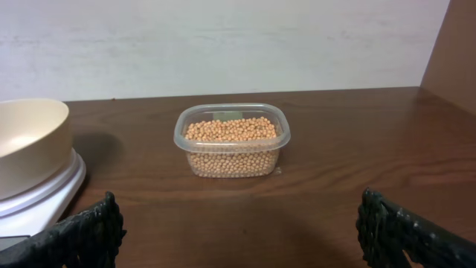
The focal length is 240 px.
Query: Distance from the jaw tips to the bowl at (47, 147) along the approach axis? Give it in metres.
Result: 0.164 m.
Query: Test item: indicate whether the scale at (32, 211) is located left or right of the gripper.
Result: Left.
Query: Compute the distance along the gripper's forward axis from the finger tips to the scale at (32, 211). Give it in metres.
Result: 0.140 m.
